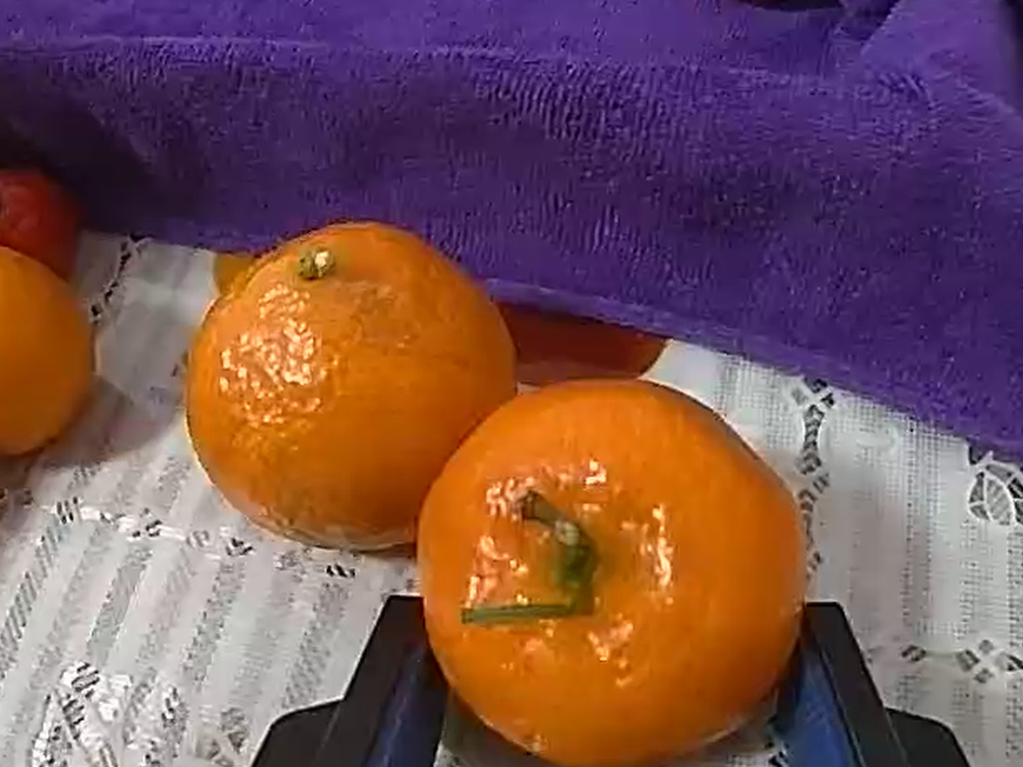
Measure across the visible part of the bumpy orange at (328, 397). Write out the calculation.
True span ≈ 4.1 cm
Endpoints: (249, 518), (428, 247)
Apparent span = √((428 − 249)² + (518 − 247)²) = 325 px
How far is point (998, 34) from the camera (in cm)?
15.2
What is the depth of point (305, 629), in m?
0.132
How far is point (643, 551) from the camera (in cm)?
10.1
